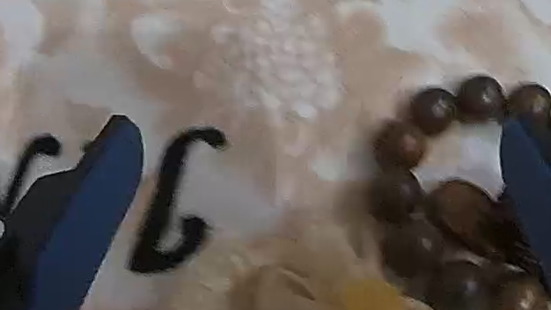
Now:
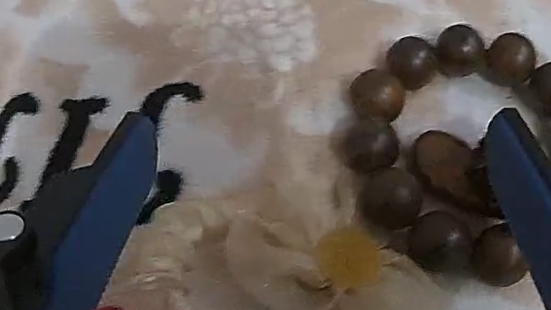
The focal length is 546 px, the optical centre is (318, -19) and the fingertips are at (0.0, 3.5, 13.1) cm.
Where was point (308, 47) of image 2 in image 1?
[331, 94]
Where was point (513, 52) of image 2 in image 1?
[531, 102]
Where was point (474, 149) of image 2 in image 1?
[494, 201]
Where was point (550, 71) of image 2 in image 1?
out of view
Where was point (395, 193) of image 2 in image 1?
[417, 242]
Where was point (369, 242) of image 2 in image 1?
[391, 290]
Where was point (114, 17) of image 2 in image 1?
[136, 58]
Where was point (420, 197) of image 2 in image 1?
[441, 246]
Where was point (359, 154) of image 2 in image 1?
[382, 203]
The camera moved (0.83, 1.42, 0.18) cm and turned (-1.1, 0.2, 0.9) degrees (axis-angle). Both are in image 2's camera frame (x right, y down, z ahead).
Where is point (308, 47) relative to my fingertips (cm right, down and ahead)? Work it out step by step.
Same point in image 1: (331, 94)
Lens distortion: small
With the camera's turn undone = (331, 94) rotated by (1.1, -0.2, -0.9) degrees = (331, 83)
Disparity in y = 83 - 47 = 36 px
Pixels from centre = 83 - (-19) = 102 px
Depth = (focal length · move down - pixels from centre · move ahead) / disparity = (546 · 1.42 - 102 · 0.18) / 36 = (775.32 - 18.36) / 36 = 756.96 / 36 = 21.0 cm
Right of the camera = (x - centre x) · depth / focal length = (308 - 318) · 21.0 / 546 = -0.4 cm
Down from the camera = (y - centre y) · depth / focal length = (47 - (-19)) · 21.0 / 546 = 2.5 cm
From the fingertips = (right, down, depth) - fingertips = (-0.4, 2.5, 21.0) - (0.0, 3.5, 13.1) = (-0.4, -1.0, 7.9) cm
Would the fingertips close on that exact spot? no
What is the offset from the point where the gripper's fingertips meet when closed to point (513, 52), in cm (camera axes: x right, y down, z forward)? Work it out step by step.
Same point in image 1: (531, 102)
Lens distortion: too large to triangulate
Depth by eye ≈ 18.7 cm
Right of the camera ≈ 7.0 cm
Down from the camera ≈ 2.6 cm
From the fingertips = (right, down, depth) - fingertips = (7.0, 2.6, 18.7) - (0.0, 3.5, 13.1) = (7.0, -0.9, 5.6) cm
Would the fingertips close on that exact spot? no
